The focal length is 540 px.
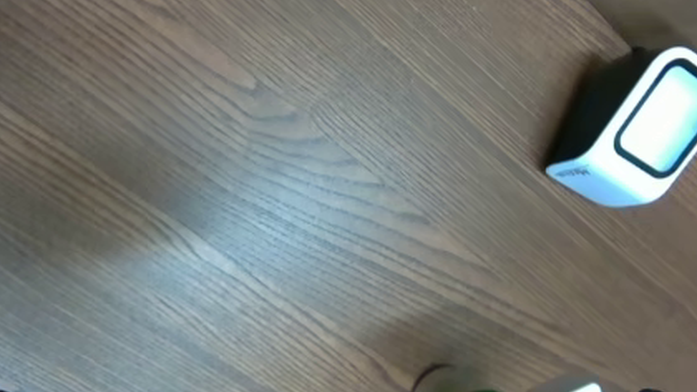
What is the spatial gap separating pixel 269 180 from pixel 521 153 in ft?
0.771

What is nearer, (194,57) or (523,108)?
(194,57)

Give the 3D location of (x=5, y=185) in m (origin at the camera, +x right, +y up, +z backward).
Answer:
(-0.237, 0.008, -0.356)

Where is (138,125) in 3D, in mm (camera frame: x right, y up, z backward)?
(-153, 51, -387)

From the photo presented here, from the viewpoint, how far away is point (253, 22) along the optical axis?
0.414 metres

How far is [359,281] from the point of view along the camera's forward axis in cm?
45.3

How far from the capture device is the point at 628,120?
45.3 cm

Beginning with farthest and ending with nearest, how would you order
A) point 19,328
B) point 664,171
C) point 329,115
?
1. point 664,171
2. point 329,115
3. point 19,328

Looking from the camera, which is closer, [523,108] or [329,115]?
[329,115]

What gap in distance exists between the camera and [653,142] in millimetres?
464

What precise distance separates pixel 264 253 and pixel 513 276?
236mm

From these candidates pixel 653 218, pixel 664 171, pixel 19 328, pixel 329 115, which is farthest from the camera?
pixel 653 218

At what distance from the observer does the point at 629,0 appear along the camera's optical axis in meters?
0.502

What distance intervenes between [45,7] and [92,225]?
15.3 centimetres

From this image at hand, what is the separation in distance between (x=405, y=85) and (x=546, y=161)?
157 millimetres

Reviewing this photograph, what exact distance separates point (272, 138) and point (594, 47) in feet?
1.057

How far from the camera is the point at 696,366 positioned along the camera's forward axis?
597 millimetres

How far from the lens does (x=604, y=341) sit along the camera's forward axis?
21.65 inches

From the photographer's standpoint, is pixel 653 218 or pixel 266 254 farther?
pixel 653 218

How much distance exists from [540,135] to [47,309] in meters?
0.438

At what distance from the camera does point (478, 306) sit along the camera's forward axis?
19.51 inches

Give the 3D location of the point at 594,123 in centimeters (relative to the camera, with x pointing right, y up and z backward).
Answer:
(20.5, 6.0, -47.1)

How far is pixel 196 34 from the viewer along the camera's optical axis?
0.400 m
